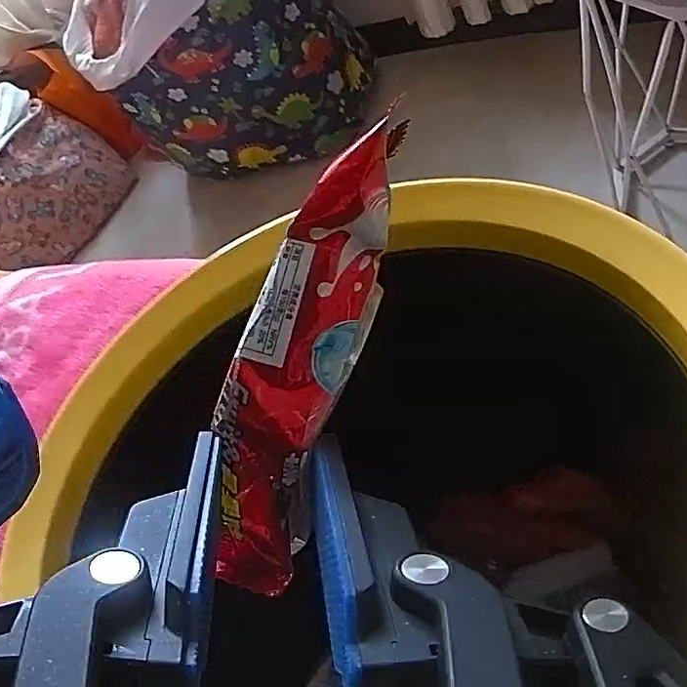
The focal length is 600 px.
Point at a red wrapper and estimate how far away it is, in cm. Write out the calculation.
Location: (308, 322)
Edge pixels: (245, 330), (353, 364)
Apparent size = √((353 − 245)² + (364 − 330)²) = 113 px
Physical size ≈ 2.4 cm
Depth = focal length × physical size ÷ apparent size = 600 × 2.4 ÷ 113 = 12.7 cm
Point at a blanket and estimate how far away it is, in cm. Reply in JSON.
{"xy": [37, 327], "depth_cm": 36.0}
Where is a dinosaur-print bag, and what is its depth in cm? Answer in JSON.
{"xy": [265, 76], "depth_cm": 109.6}
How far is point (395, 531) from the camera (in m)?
0.093
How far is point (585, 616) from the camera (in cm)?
6.6
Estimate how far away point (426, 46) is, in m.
1.296
